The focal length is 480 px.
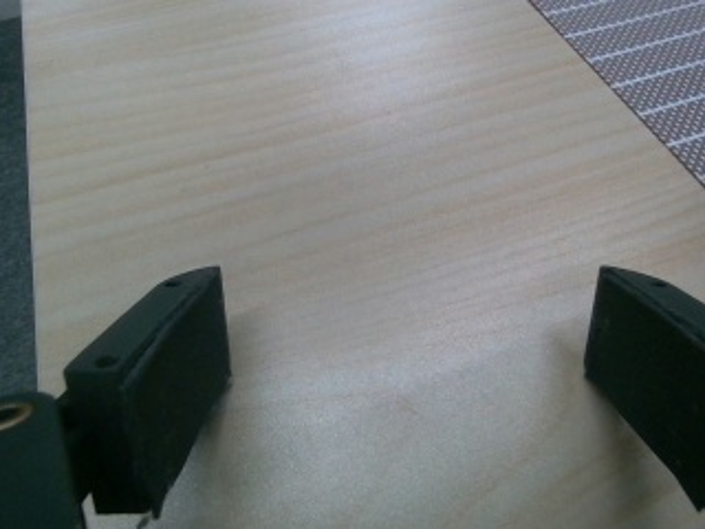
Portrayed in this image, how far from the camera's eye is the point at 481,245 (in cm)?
11.7

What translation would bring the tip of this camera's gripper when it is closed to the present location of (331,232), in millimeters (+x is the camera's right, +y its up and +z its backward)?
(-17, 15, -7)

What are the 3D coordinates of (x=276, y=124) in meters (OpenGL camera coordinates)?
(-0.022, 0.040, -0.138)

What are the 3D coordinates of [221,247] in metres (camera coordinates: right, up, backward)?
(-0.032, 0.004, -0.118)

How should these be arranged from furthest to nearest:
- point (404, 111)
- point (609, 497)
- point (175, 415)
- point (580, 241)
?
1. point (404, 111)
2. point (580, 241)
3. point (609, 497)
4. point (175, 415)

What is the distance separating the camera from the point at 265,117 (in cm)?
13.9

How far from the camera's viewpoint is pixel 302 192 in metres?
0.126

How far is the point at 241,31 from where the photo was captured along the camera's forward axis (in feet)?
0.522

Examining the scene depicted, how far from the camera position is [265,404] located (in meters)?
0.099

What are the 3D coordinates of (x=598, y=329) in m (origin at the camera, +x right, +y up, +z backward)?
(0.046, -0.012, -0.088)

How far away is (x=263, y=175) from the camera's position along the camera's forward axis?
0.423ft

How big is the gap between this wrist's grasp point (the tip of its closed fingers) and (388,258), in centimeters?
1.0

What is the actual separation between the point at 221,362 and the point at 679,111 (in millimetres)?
146

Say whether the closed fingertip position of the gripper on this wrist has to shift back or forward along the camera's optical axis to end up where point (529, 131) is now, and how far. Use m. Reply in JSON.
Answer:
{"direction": "forward", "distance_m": 0.022}

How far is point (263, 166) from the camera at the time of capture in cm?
13.0

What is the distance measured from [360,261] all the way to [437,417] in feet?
0.132

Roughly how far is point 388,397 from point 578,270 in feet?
0.182

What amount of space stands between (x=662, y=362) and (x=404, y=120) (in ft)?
0.311

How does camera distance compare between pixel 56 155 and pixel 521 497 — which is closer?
pixel 521 497

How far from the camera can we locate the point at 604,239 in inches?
4.63

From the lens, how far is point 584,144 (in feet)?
0.437

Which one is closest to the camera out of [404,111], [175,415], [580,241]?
[175,415]

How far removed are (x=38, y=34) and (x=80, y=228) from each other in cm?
8.6

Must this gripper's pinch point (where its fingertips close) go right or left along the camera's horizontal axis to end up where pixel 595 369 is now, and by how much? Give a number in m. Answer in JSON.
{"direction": "right", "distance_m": 0.039}

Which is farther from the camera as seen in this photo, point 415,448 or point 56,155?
point 56,155

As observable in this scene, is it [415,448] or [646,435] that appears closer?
[646,435]

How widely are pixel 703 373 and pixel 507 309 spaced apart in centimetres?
4.9
